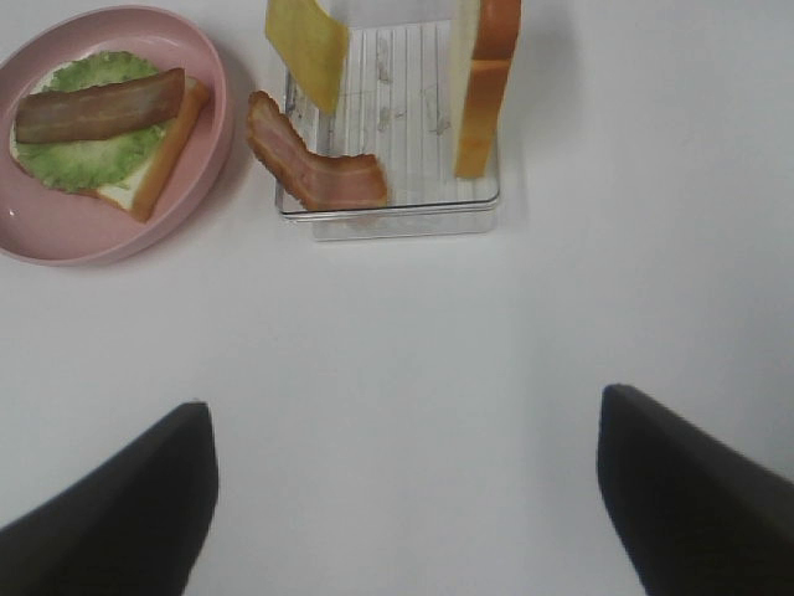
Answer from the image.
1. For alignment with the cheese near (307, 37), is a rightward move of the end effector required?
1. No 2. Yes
1
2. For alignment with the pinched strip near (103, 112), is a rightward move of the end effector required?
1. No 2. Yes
1
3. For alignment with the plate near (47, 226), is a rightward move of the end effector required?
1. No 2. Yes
1
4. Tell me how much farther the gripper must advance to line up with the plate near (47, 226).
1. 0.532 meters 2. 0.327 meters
2
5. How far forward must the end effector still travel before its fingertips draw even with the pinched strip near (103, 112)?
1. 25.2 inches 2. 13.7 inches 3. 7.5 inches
2
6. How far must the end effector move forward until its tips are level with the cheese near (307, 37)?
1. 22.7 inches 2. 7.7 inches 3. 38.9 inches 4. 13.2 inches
4
